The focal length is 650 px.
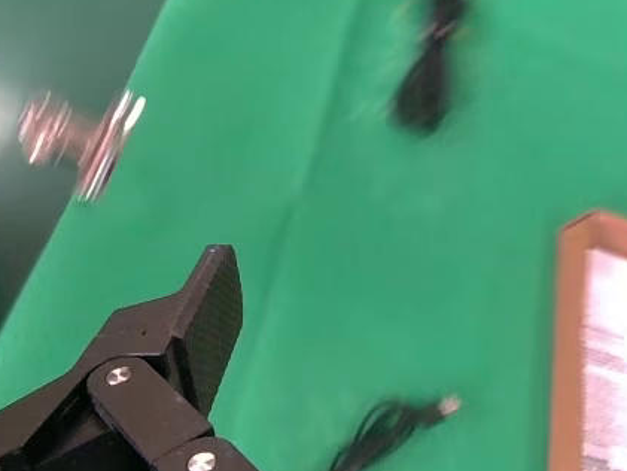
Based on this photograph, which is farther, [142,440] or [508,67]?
[508,67]

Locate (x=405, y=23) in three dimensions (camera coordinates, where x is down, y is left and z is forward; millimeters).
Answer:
(-202, -89, 608)

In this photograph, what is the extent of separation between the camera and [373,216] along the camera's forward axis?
0.529 metres

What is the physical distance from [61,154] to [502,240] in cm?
35.3

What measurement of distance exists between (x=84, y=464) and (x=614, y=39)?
729 millimetres

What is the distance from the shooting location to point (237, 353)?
467 millimetres

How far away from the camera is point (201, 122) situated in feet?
1.707

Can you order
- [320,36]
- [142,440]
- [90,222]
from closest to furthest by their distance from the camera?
1. [142,440]
2. [90,222]
3. [320,36]

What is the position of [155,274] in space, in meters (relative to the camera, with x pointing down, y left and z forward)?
(0.027, 0.107, 0.471)

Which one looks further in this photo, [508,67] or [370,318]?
[508,67]

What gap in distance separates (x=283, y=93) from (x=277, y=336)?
20.4 centimetres

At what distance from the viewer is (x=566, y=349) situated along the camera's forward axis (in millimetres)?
519

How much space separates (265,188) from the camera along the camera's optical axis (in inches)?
20.25

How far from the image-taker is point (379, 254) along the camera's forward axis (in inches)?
20.40

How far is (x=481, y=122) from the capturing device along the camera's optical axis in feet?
1.935

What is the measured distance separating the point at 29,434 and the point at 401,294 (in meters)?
0.430

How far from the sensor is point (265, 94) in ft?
1.782

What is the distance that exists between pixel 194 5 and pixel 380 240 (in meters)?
0.251

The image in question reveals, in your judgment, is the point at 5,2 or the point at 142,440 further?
the point at 5,2

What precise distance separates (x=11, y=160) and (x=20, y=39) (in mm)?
99

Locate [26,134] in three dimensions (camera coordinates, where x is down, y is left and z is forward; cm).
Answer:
(-7.1, 19.9, 48.5)

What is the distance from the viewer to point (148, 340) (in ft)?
0.374

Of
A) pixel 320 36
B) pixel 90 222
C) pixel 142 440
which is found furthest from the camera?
pixel 320 36
